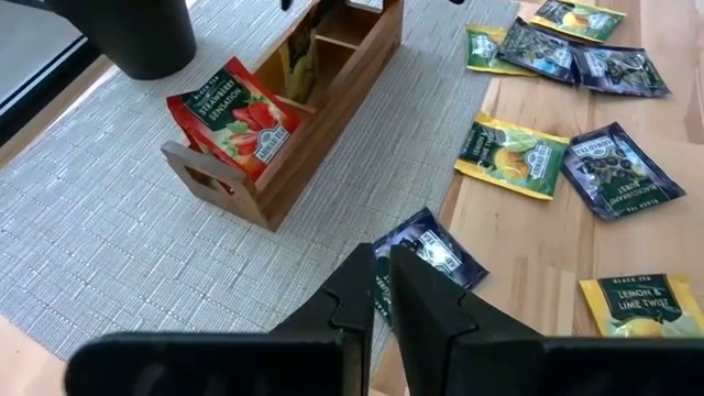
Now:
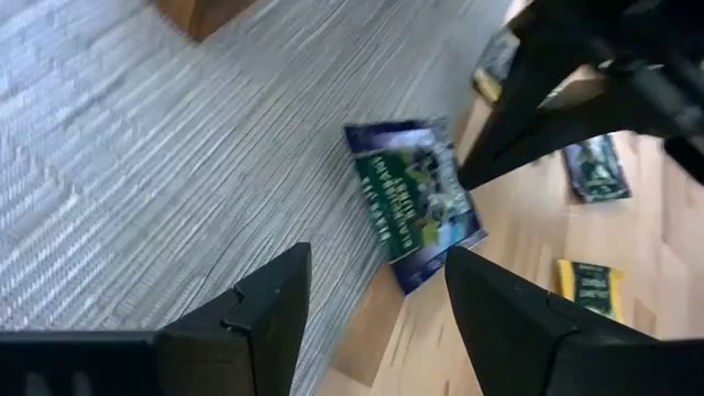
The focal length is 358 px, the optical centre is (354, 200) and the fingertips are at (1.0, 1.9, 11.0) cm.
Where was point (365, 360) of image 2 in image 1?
[394, 381]
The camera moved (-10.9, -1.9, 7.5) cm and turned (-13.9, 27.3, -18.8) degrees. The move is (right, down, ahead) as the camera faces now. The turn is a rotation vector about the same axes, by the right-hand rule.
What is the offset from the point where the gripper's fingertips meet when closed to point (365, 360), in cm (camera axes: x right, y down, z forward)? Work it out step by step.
In image 1: (394, 381)
Lens distortion: small
Without the rotation = (394, 381) rotated by (13.9, -27.3, 18.8) degrees = (175, 269)
Disparity in x = 175 - 365 = -190 px
Pixels from centre = 175 - 354 = -179 px
Depth = (focal length * move right - pixels from centre * move ahead) / disparity = (358 * (-10.9) - (-179) * 7.5) / (-190) = (-3902.2 - (-1342.5)) / (-190) = -2559.7 / (-190) = 13.5 cm
Right of the camera = (x - centre x) * depth / focal length = (365 - 354) * 13.5 / 358 = 0.4 cm
Down from the camera = (y - centre y) * depth / focal length = (360 - 200) * 13.5 / 358 = 6.0 cm
From the fingertips = (right, down, depth) - fingertips = (0.4, 6.0, 13.5) - (1.0, 1.9, 11.0) = (-0.6, 4.1, 2.5) cm
If I closed now, would that point be between the fingertips? no
